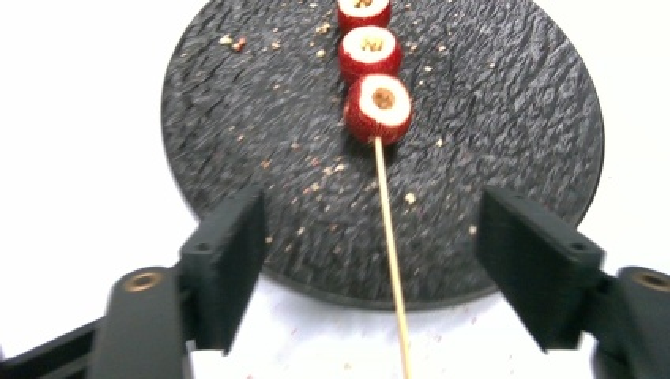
Please verify whether the lens is less than 30 centimetres from the surface at 380,59.
yes
What distance separates the surface at 368,63 from the camera (centimetres)? A rough figure will do. Say it as you would aloud.
sixteen centimetres
Check which of the surface at 29,237 and the surface at 147,56 is farther from the camera.
the surface at 147,56
please estimate depth for the surface at 326,207
Use centimetres. A rough figure will do. Say it as you would aloud.
fifteen centimetres
From the camera's point of view, is the surface at 59,166 more than 10 centimetres away?
yes
From this vantage point, how far off is the surface at 67,258 (centimetres)? A rough figure will do. Say it as you would aloud.
fifteen centimetres
